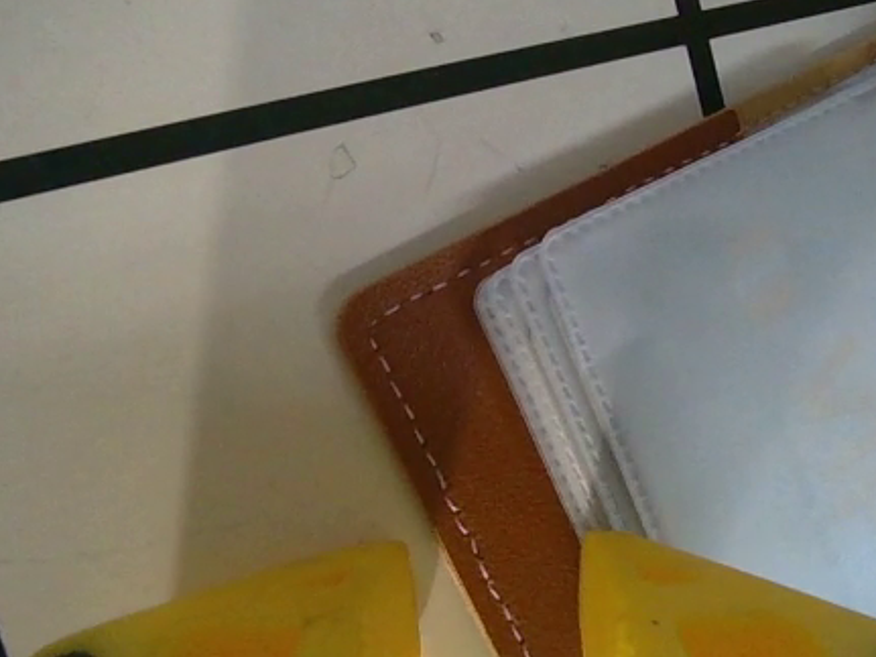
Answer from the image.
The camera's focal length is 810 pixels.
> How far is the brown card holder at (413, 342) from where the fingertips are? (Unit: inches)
About 1.1 inches
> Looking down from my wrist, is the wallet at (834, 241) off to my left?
No
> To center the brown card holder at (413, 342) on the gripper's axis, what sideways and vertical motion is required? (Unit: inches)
0.3 inches to the left, then 1.0 inches up
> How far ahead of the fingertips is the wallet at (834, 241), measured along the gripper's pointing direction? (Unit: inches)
About 0.9 inches
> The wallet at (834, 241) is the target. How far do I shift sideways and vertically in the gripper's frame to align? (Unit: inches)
1.7 inches to the right, then 1.3 inches up
